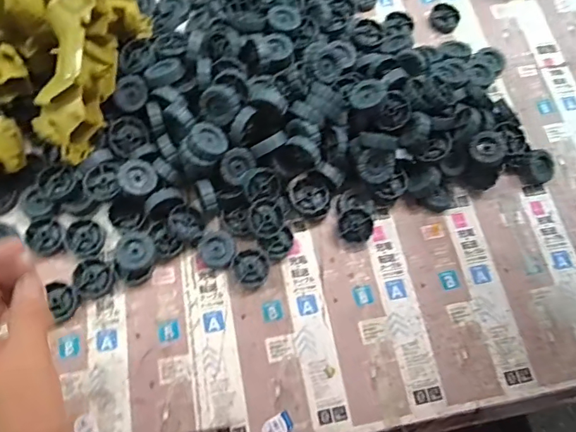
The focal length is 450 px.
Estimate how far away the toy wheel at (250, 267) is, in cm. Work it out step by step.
Endpoints: (250, 249), (250, 289)
True size ~ 4.2 cm
Apparent size = 289 - 249 = 40 px
Distance from the camera = focal length * true size / apparent size = 450 * 4.2 / 40 = 47.2 cm
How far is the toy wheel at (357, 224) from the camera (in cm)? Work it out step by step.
Endpoints: (336, 226), (374, 226)
True size ~ 3.9 cm
Apparent size = 374 - 336 = 38 px
Distance from the camera = focal length * true size / apparent size = 450 * 3.9 / 38 = 46.2 cm
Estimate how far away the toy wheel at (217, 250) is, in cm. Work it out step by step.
Endpoints: (197, 250), (236, 250)
True size ~ 4.0 cm
Apparent size = 236 - 197 = 39 px
Distance from the camera = focal length * true size / apparent size = 450 * 4.0 / 39 = 46.2 cm
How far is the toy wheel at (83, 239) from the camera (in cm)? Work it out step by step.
Endpoints: (65, 239), (105, 239)
True size ~ 4.2 cm
Apparent size = 105 - 65 = 40 px
Distance from the camera = focal length * true size / apparent size = 450 * 4.2 / 40 = 47.2 cm
